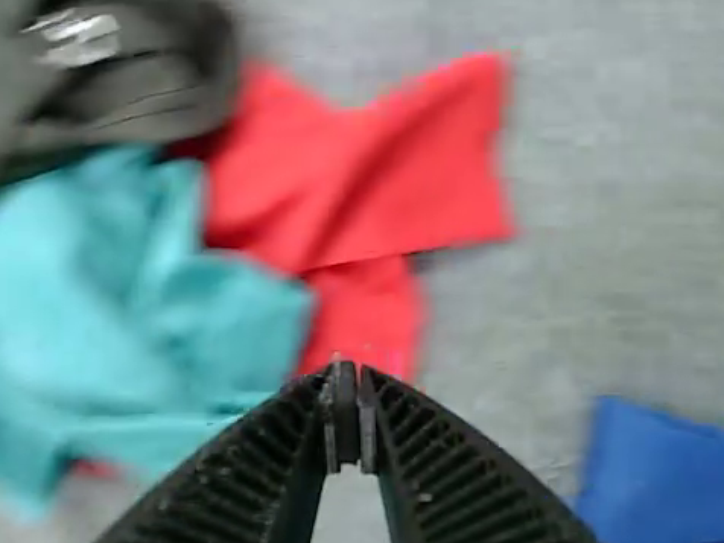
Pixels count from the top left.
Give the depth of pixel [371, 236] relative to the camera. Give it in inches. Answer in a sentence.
The z-distance from the camera to pixel [371, 236] is 10.4 inches.
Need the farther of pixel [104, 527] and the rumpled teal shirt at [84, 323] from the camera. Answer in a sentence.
Comparing pixel [104, 527] with the rumpled teal shirt at [84, 323], the object at greater depth is pixel [104, 527].
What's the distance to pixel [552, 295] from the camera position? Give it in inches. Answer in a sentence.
The image puts pixel [552, 295] at a depth of 11.8 inches.
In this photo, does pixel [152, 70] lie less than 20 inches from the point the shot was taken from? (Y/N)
Y
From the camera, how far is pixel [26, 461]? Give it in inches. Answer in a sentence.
Pixel [26, 461] lies at roughly 9.3 inches from the camera.
